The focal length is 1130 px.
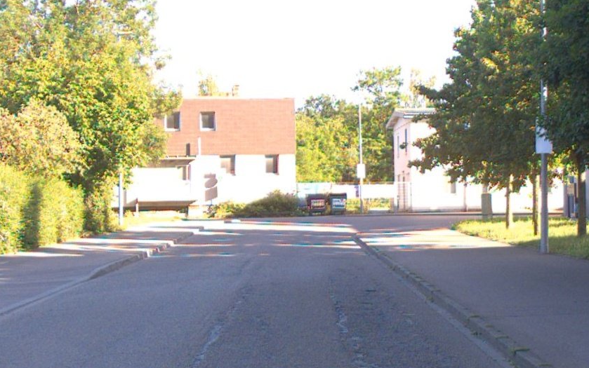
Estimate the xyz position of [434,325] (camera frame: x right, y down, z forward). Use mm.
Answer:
(1753, 1684, 14093)

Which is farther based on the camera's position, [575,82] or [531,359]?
[575,82]

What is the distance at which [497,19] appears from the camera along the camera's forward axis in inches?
1312

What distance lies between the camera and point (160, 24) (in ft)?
184

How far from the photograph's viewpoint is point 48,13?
191 feet

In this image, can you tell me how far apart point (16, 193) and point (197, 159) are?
44.7m

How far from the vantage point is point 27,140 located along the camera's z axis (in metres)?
33.8

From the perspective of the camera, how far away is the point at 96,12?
59.1 meters

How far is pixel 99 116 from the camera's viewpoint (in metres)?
44.5

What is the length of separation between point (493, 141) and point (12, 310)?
15.3 m

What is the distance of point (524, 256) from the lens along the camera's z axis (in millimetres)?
25525

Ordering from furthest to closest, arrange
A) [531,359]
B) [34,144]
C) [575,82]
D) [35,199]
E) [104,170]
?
[104,170]
[34,144]
[35,199]
[575,82]
[531,359]

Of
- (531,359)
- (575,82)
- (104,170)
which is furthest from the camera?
(104,170)

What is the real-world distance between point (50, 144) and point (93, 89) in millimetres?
8346

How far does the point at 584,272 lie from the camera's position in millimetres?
20110

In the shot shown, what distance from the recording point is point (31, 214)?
109 ft

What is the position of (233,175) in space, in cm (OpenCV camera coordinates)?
(-409, -55, 7612)

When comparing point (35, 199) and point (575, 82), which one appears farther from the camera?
point (35, 199)

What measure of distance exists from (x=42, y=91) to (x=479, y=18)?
16.6 metres

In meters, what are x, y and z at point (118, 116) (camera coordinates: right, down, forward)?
(-6.76, -2.46, 43.73)

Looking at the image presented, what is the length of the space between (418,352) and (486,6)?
2824 cm

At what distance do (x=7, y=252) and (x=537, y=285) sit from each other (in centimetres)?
1813

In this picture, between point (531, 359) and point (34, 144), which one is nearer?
point (531, 359)
